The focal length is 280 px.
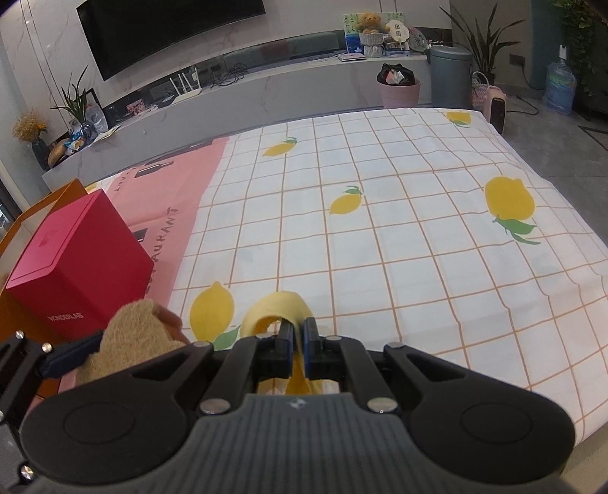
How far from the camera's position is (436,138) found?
1.213 ft

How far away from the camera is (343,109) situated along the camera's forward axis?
4.907ft

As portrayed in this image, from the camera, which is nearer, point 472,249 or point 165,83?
point 472,249

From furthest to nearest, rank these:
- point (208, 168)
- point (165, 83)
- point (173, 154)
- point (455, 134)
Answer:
1. point (165, 83)
2. point (173, 154)
3. point (208, 168)
4. point (455, 134)

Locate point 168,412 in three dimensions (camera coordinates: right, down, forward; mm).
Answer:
(-28, 34, 50)

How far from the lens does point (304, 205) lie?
1.048 ft

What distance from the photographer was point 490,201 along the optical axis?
263mm

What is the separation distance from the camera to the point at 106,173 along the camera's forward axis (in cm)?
175.6

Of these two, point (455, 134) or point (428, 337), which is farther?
point (455, 134)

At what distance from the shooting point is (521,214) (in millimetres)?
241

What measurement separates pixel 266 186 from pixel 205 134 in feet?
5.001

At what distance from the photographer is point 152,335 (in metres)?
0.136

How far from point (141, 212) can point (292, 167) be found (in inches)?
9.80

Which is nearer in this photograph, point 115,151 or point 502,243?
point 502,243

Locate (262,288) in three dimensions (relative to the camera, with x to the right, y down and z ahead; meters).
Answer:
(-0.033, 0.029, 0.252)

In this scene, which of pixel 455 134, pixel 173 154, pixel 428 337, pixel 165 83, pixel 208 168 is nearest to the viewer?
pixel 428 337

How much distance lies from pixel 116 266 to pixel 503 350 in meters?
0.353

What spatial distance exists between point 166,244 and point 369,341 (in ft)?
0.867

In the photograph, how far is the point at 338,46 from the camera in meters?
1.417

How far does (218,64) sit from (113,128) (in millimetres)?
912

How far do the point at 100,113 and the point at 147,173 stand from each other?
1.874m

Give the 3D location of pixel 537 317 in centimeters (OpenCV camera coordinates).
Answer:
(20.0, 5.1, 17.1)

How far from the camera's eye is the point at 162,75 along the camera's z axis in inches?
58.54
